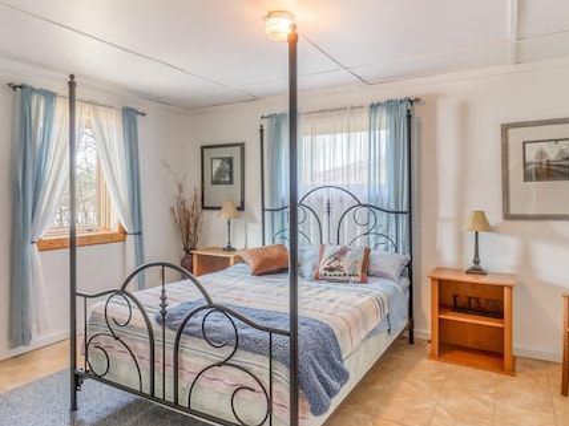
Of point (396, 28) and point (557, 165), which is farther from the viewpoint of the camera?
point (557, 165)

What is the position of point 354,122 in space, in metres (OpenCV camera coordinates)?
(0.68, -0.88, 4.01)

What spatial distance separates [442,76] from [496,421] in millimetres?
2712

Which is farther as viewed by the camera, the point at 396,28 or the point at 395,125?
the point at 395,125

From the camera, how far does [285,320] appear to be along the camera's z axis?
222cm

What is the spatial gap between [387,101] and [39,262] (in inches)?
134

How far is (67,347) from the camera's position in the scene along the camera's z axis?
3646mm

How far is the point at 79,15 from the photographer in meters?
2.39

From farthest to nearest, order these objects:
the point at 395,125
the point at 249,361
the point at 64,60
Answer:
the point at 395,125, the point at 64,60, the point at 249,361

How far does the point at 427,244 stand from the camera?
379 centimetres

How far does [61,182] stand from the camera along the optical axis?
364 cm

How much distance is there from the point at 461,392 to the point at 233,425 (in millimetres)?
1694

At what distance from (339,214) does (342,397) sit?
2.09 m

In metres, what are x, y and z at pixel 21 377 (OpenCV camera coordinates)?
(-1.94, 1.21, 3.01)

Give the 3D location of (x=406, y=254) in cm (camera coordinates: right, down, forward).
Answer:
(109, 37, 371)

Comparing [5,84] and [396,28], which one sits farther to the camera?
[5,84]

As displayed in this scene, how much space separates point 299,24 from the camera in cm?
257

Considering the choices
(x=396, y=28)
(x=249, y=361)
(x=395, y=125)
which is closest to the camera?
(x=249, y=361)

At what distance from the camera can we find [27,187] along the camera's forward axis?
3349 millimetres

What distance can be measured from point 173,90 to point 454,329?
3.53 metres

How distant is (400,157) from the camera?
147 inches

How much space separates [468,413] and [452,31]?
2.41 meters

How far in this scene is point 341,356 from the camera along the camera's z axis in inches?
87.3
